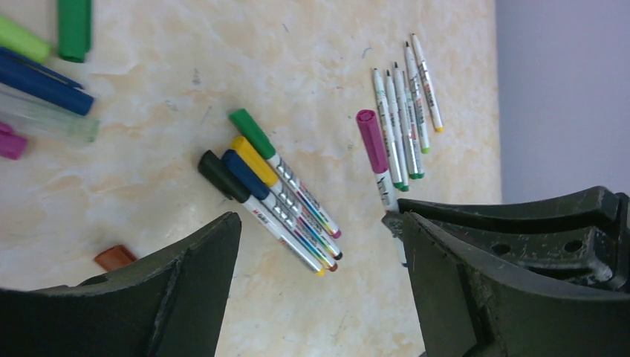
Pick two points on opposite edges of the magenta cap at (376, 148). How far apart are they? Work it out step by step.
True size ≈ 4.2 cm
Edge pixels: (363, 109), (384, 171)
Size in the image = √((384 − 363)² + (171 − 109)²) = 65 px
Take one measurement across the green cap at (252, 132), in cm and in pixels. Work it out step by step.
True size ≈ 4.0 cm
Edge pixels: (235, 111), (271, 156)
Size in the image = √((271 − 235)² + (156 − 111)²) = 58 px
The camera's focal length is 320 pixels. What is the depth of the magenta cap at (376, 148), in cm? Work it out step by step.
Distance from the camera = focal length × true size ÷ size in the image = 320 × 4.2 ÷ 65 = 20.7 cm
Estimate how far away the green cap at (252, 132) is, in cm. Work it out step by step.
Distance from the camera = focal length × true size ÷ size in the image = 320 × 4.0 ÷ 58 = 22.1 cm
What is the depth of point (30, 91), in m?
0.144
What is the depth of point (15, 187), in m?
0.145
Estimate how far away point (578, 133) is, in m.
0.579
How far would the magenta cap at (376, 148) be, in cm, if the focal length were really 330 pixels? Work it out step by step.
Distance from the camera = focal length × true size ÷ size in the image = 330 × 4.2 ÷ 65 = 21.3 cm
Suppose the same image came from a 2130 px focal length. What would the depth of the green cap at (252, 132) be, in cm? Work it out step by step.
Distance from the camera = focal length × true size ÷ size in the image = 2130 × 4.0 ÷ 58 = 146.9 cm
